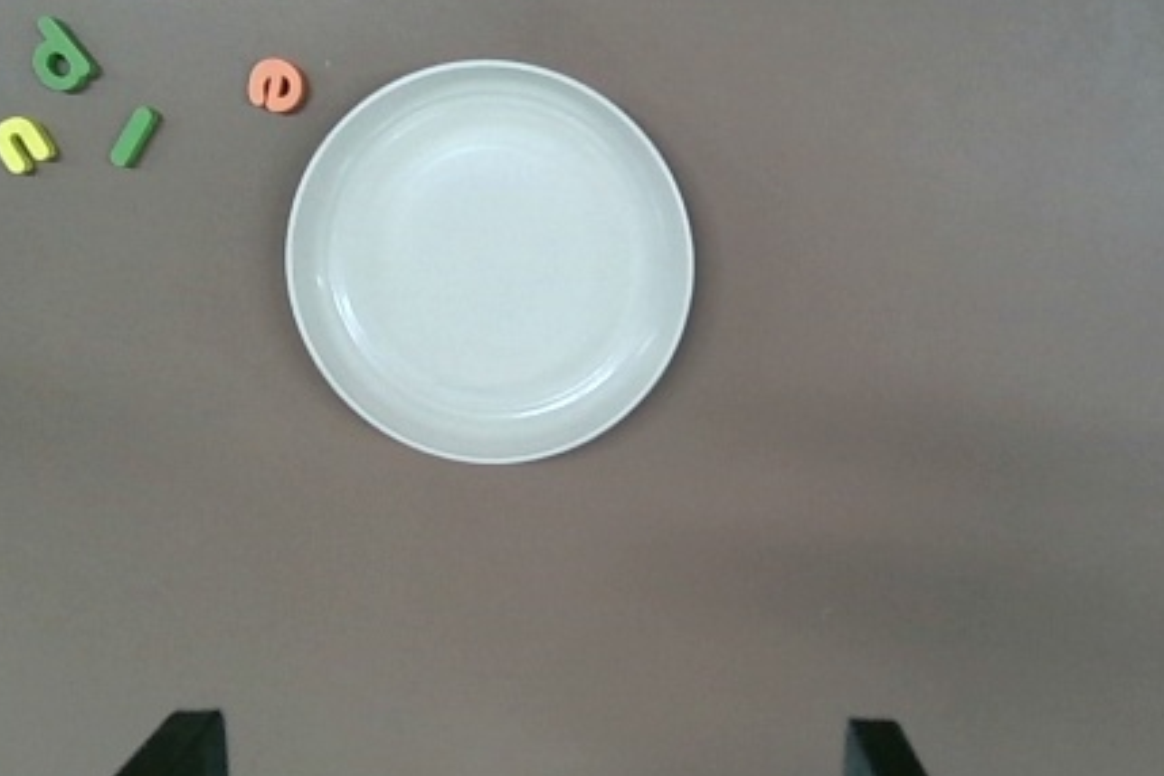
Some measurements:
Prompt: Planning a pinch grasp: is the beige plate narrower than the 30 centimeters finger gap?
Response: yes

Prompt: Tell me how far into the scene the beige plate sits, measured from the camera. (in centimetres) Use a full sentence.
Response: Looking through the camera, the beige plate is about 53.2 centimeters away.

